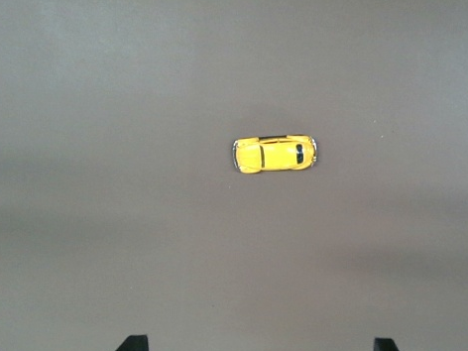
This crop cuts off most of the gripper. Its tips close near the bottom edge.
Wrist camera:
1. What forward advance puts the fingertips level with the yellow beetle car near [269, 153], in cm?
Looks like 34.7 centimetres.
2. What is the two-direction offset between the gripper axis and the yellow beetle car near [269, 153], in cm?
The gripper should go 1.3 centimetres to the left and 9.0 centimetres up.
